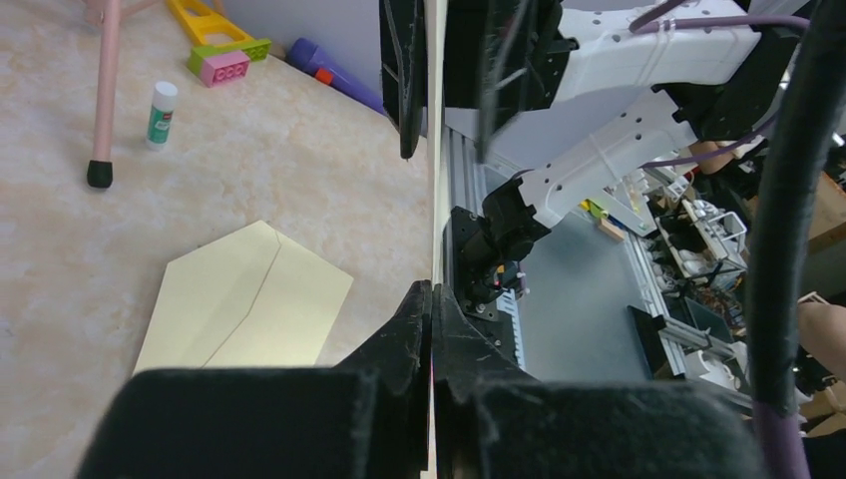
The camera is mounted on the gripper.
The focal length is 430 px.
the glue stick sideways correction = 26.0 centimetres to the left.
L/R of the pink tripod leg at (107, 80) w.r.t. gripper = Left.
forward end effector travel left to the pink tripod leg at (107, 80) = 28.4 centimetres.
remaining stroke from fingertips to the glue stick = 30.1 centimetres.
